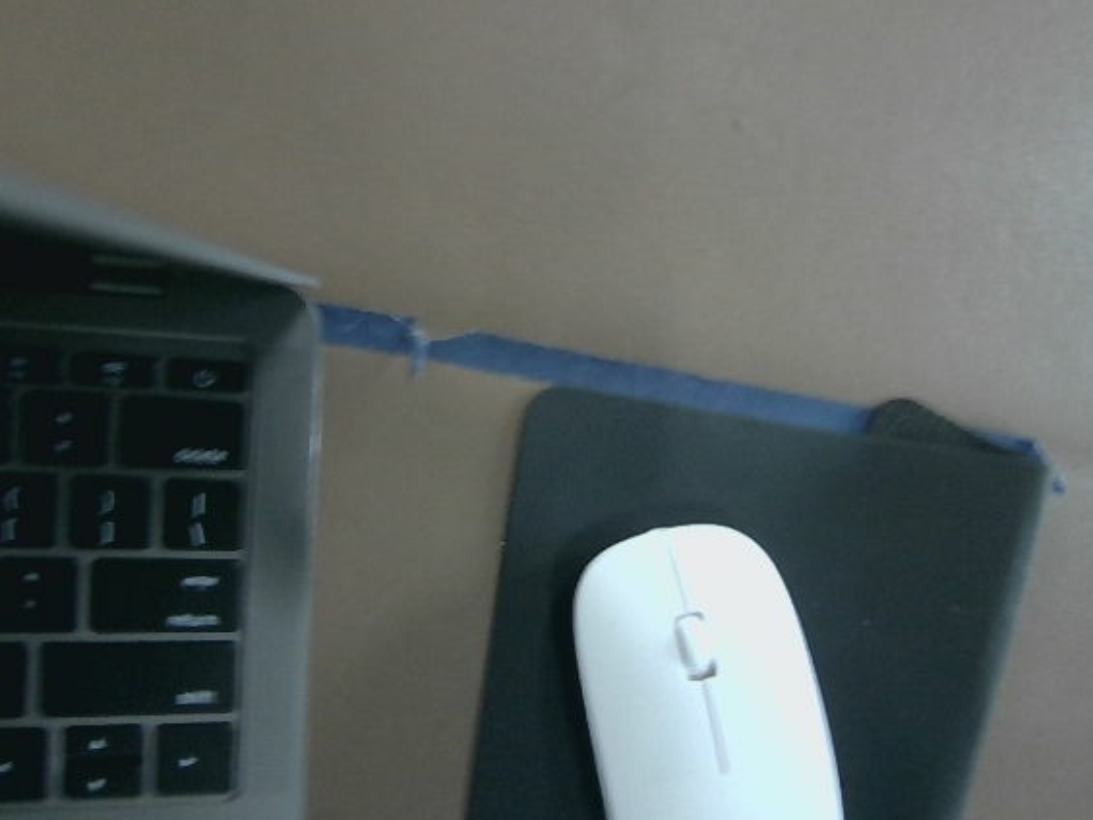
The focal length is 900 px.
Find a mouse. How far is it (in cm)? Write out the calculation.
Pixel: (693, 660)
Edge pixels: (587, 711), (813, 668)
Size in pixels = √((813 − 587)² + (711 − 668)²) = 230 px
True size ≈ 5.9 cm
Depth = focal length × true size / size in pixels = 900 × 5.9 / 230 = 23.1 cm
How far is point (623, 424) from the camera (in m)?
0.237
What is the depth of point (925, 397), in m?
0.262
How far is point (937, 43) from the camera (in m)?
0.265
